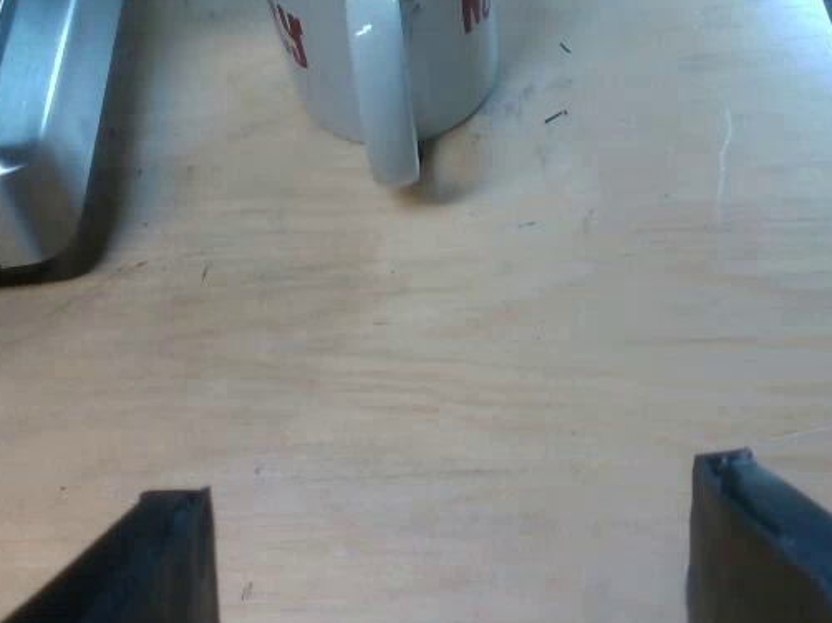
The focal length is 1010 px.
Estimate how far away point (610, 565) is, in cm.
28.1
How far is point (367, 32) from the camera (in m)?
0.30
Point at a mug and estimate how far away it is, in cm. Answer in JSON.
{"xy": [380, 17], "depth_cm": 30.5}
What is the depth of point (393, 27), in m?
0.30
